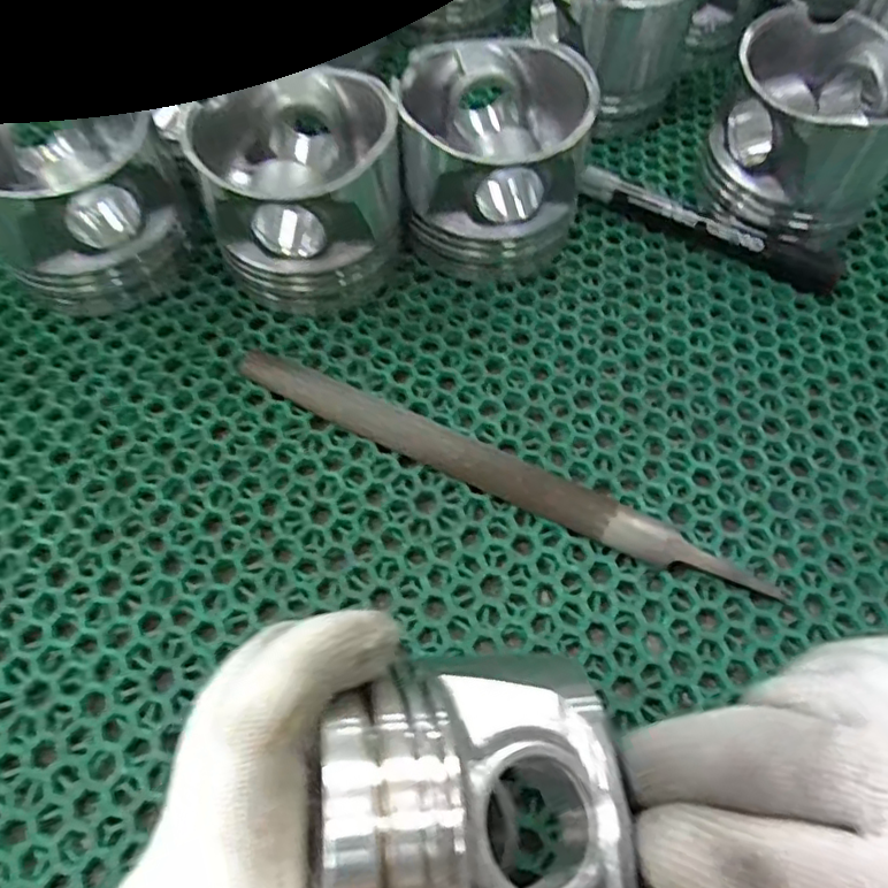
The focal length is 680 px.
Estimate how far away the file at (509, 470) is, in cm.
28.5
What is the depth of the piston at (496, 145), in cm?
32.5
